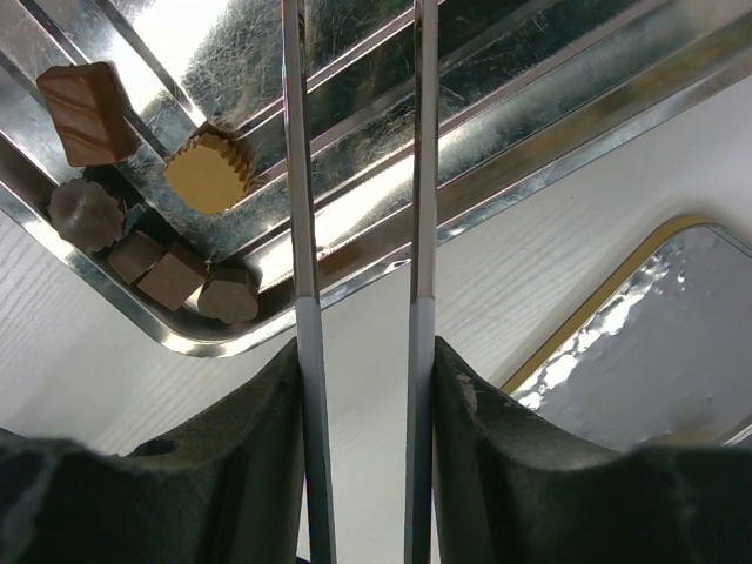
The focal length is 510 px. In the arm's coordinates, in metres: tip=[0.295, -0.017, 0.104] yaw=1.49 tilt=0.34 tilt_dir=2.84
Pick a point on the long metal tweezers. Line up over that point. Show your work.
Long metal tweezers: at (306, 334)
Where the gripper would land: (353, 218)
Gap right in the image ≈ -0.015 m
Gap up in the image ≈ 0.017 m, after correcting for the viewing angle (in raw pixels, the point is below the landing spot)
Image right, in the arm's axes = (cos(yaw), sin(yaw)) = (cos(1.49), sin(1.49)) = (0.081, 0.997)
Image up, in the arm's axes = (-sin(yaw), cos(yaw)) = (-0.997, 0.081)
Move = gap right × image right + gap up × image up = -0.015 × (0.081, 0.997) + 0.017 × (-0.997, 0.081) = (-0.018, -0.014) m
New position = tip + move = (0.295, -0.017) + (-0.018, -0.014) = (0.277, -0.031) m
Length of the move = √((-0.018)² + (-0.014)²) = 0.023 m
Lined up before moving (within 0.02 m)? 0.023 ≥ 0.02, so no
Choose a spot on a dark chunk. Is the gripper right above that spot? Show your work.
Dark chunk: at (229, 294)
Where the gripper would land: (353, 218)
Gap right in the image ≈ -0.057 m
Gap up in the image ≈ -0.030 m
Image right, in the arm's axes = (cos(yaw), sin(yaw)) = (cos(1.49), sin(1.49)) = (0.081, 0.997)
Image up, in the arm's axes = (-sin(yaw), cos(yaw)) = (-0.997, 0.081)
Move = gap right × image right + gap up × image up = -0.057 × (0.081, 0.997) + (-0.030) × (-0.997, 0.081) = (0.025, -0.059) m
New position = tip + move = (0.295, -0.017) + (0.025, -0.059) = (0.320, -0.076) m
Length of the move = √(0.025² + (-0.059)²) = 0.064 m
Lined up (within 0.02 m)? 0.064 ≥ 0.02, so no
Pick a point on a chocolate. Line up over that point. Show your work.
Chocolate: at (85, 100)
Where the gripper would land: (353, 218)
Gap right in the image ≈ -0.093 m
Gap up in the image ≈ 0.057 m
Image right, in the arm's axes = (cos(yaw), sin(yaw)) = (cos(1.49), sin(1.49)) = (0.081, 0.997)
Image up, in the arm's axes = (-sin(yaw), cos(yaw)) = (-0.997, 0.081)
Move = gap right × image right + gap up × image up = -0.093 × (0.081, 0.997) + 0.057 × (-0.997, 0.081) = (-0.064, -0.088) m
New position = tip + move = (0.295, -0.017) + (-0.064, -0.088) = (0.231, -0.105) m
Length of the move = √((-0.064)² + (-0.088)²) = 0.109 m
Lined up before moving (within 0.02 m)? 0.109 ≥ 0.02, so no
